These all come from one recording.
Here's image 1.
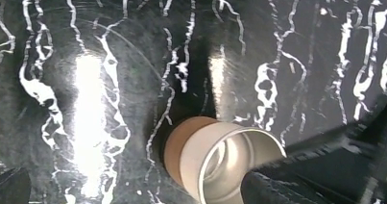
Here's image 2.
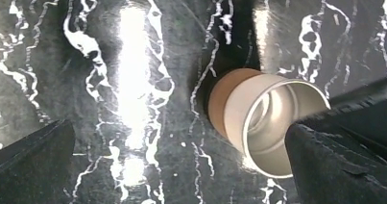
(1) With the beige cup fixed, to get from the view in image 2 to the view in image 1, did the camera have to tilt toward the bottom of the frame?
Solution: no
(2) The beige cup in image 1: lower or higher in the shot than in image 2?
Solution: lower
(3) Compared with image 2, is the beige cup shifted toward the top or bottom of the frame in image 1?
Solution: bottom
